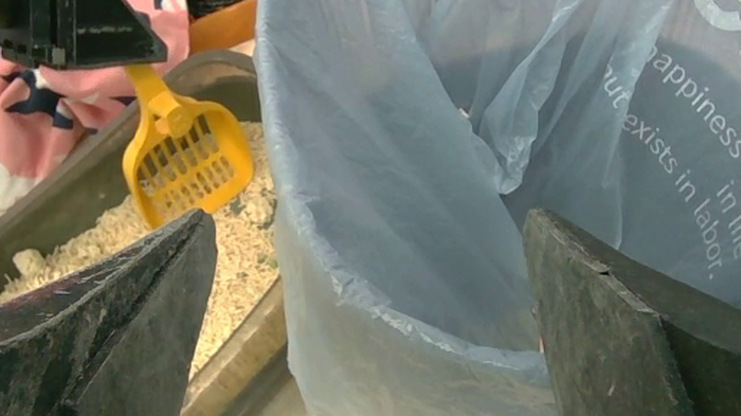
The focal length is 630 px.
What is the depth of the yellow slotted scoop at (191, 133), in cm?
47.2
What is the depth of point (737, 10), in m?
0.30
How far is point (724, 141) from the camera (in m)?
0.30
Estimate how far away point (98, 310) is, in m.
0.09
